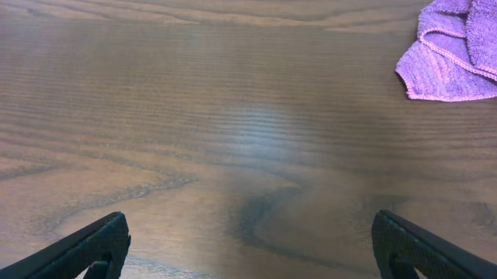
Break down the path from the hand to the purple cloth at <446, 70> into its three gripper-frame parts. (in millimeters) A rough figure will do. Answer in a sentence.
The end effector reaches the purple cloth at <446, 70> with its fingertips after moving 188 mm to the right, 32 mm up and 171 mm forward.
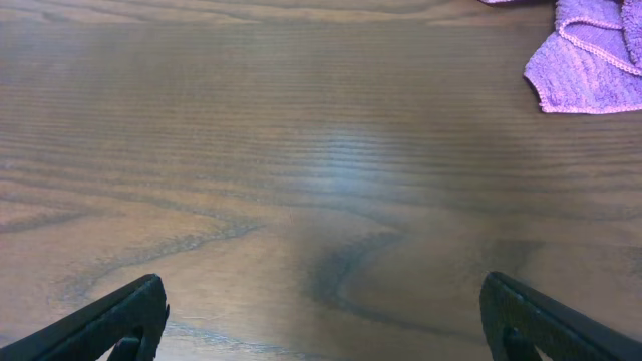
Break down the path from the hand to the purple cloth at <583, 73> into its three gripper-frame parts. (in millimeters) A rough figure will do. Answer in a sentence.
The end effector reaches the purple cloth at <583, 73> with its fingertips after moving 183 mm to the right, 45 mm up and 163 mm forward.
